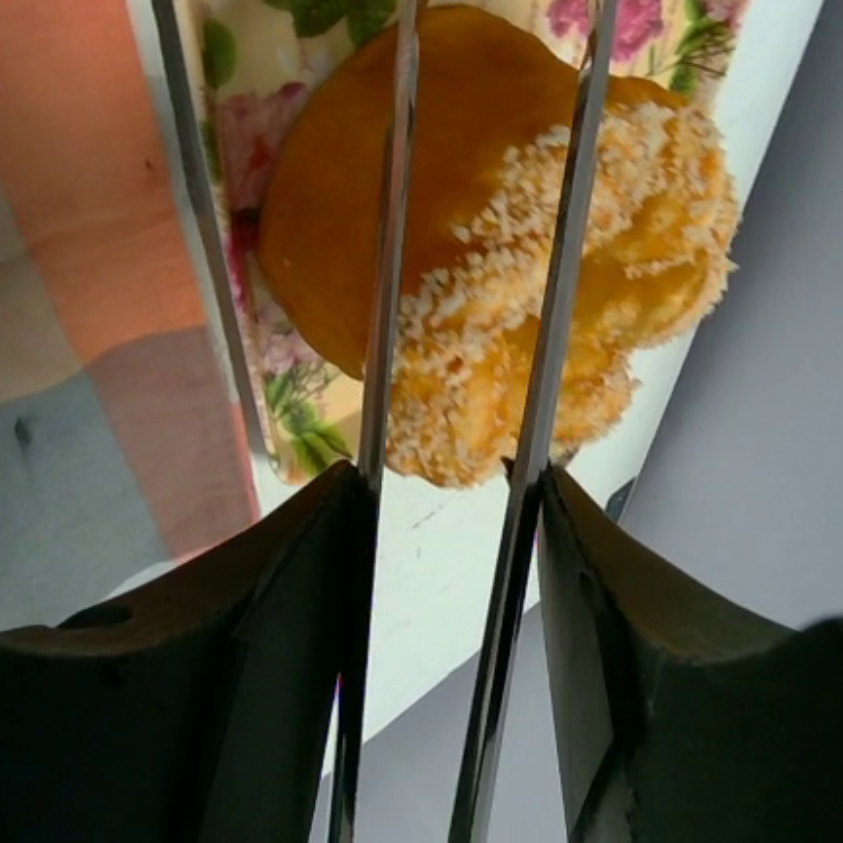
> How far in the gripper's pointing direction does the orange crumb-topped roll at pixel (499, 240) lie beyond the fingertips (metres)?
0.049 metres
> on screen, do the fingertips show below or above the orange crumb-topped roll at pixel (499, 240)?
below
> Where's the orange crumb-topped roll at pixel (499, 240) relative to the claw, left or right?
right
